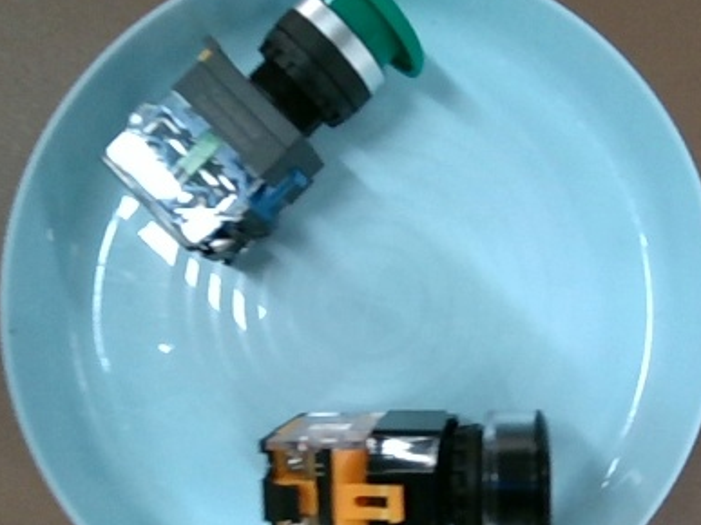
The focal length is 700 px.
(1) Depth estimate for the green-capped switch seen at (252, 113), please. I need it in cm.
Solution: 18.0 cm.
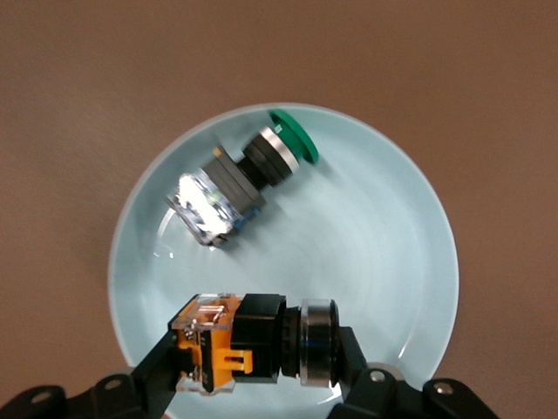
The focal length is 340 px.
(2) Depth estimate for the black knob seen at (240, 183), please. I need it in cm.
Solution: 17.6 cm.
